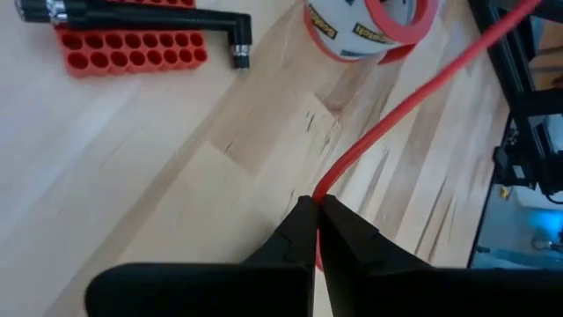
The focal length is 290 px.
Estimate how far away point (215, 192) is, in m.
0.18
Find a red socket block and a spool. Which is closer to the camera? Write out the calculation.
Red socket block: at (116, 52), depth ≈ 13.0 cm
Spool: at (361, 29), depth ≈ 19.3 cm
Depths: 13.0 < 19.3
Closer: red socket block
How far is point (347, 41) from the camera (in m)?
0.21
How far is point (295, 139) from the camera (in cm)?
21.1
